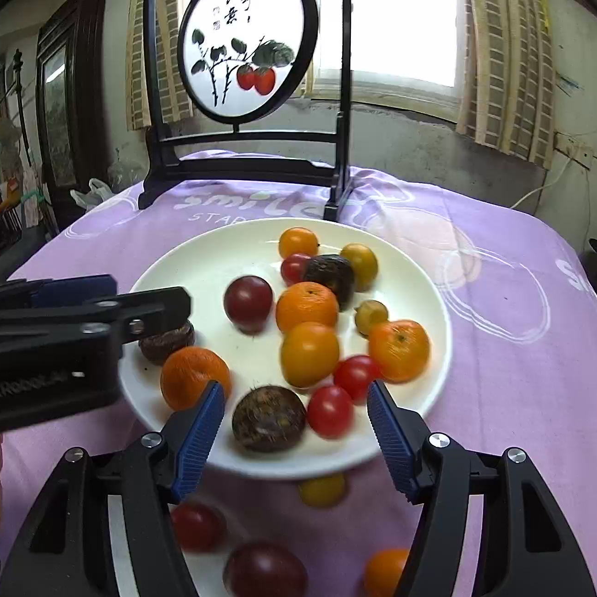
Q: Is the plate at x=207, y=262 closer to the camera than the cherry tomato at x=199, y=527? Answer closer if so, farther if not.
A: farther
Q: hey, quick one: which side does the cherry tomato at x=199, y=527 need to scoot toward to be centred horizontally in the picture?
A: right
Q: If the plate at x=207, y=262 stays put, does the red tomato at x=329, y=411 need a nudge closer to the camera or farther from the camera to meet it?
A: farther
